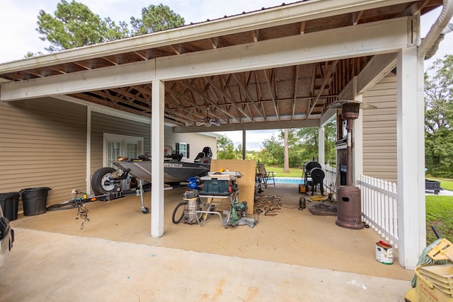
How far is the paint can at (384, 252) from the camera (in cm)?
247.3
